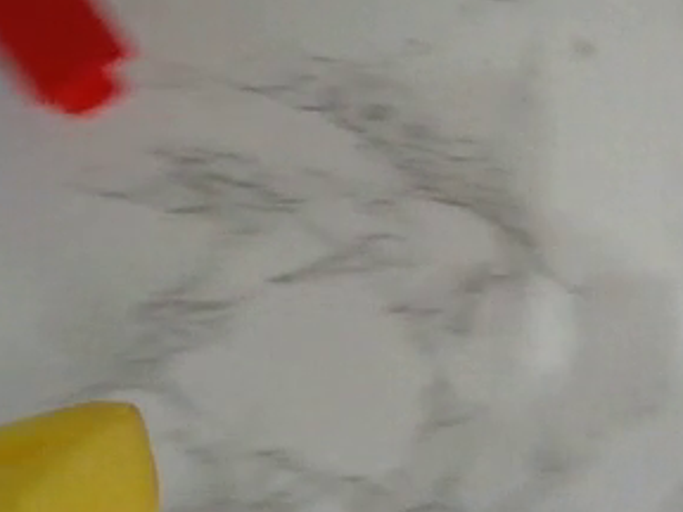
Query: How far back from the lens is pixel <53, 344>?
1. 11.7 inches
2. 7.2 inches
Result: 2.
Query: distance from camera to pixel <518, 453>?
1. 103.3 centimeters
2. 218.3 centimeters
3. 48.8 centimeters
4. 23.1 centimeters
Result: 4.
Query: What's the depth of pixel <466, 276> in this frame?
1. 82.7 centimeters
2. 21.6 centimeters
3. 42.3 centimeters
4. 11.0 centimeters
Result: 2.
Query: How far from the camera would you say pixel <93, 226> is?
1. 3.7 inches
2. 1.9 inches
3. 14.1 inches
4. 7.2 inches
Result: 4.
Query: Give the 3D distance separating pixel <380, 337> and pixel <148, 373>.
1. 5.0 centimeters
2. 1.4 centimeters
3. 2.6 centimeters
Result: 1.
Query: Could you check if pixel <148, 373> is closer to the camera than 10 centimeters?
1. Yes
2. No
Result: 2.
